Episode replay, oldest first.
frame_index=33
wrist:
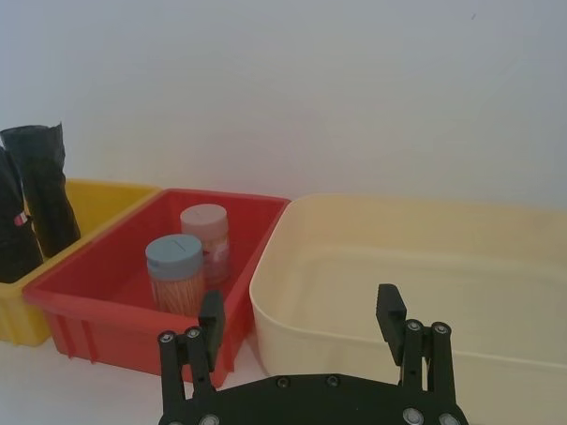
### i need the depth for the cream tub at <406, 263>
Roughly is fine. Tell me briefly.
About 17 inches.

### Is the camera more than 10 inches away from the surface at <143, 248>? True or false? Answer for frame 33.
True

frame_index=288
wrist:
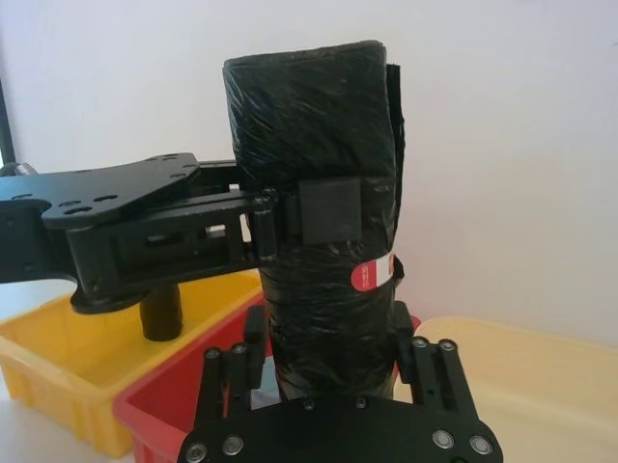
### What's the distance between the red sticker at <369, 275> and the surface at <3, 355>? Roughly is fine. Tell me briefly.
Roughly 14 inches.

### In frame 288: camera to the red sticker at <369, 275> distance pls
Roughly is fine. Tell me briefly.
It's about 5 inches away.

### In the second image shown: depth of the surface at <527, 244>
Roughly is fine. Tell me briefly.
The surface at <527, 244> sits about 15 inches away.

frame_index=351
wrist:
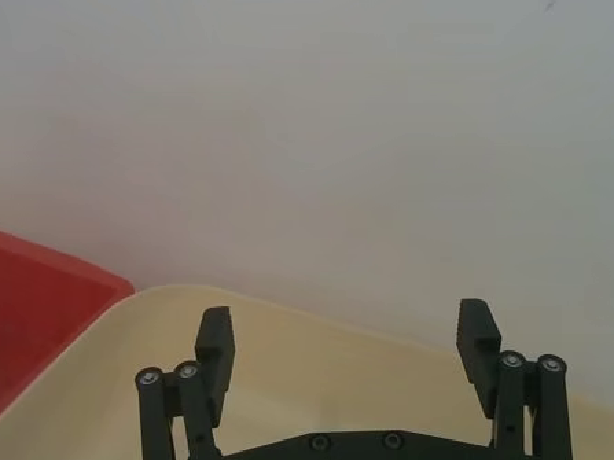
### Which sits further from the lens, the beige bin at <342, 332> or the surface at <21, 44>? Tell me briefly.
The surface at <21, 44> is further.

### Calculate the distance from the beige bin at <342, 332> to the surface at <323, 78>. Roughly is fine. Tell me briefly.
That's roughly 6 inches.

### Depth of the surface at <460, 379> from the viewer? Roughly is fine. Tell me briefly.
The depth is 12 inches.

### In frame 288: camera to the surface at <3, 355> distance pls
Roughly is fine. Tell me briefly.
13 inches or so.

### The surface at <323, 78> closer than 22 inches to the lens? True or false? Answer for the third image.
True

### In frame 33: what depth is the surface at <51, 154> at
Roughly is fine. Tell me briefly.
Close to 15 inches.

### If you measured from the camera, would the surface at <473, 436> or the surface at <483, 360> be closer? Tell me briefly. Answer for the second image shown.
The closer one is the surface at <473, 436>.

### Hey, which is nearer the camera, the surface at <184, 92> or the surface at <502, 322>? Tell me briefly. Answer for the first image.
That would be the surface at <502, 322>.

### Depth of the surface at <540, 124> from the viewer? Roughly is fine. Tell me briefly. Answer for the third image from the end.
About 15 inches.

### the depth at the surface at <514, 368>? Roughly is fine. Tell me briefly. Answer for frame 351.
Estimated at 6 inches.

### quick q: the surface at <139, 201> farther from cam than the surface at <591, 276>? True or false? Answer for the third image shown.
True

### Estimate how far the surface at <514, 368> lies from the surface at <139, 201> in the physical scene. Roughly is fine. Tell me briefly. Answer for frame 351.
Around 13 inches.

